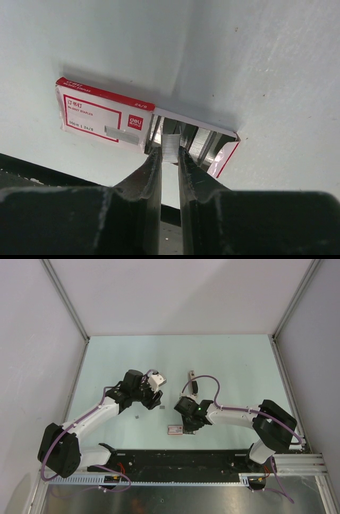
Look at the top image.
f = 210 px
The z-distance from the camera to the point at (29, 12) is 12.4 centimeters.
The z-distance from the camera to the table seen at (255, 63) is 11.5 centimeters.
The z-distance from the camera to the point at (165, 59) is 12.4 centimeters.
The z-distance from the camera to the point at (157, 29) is 11.6 centimeters.
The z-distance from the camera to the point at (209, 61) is 11.9 centimeters.
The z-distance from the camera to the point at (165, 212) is 21.1 centimeters.
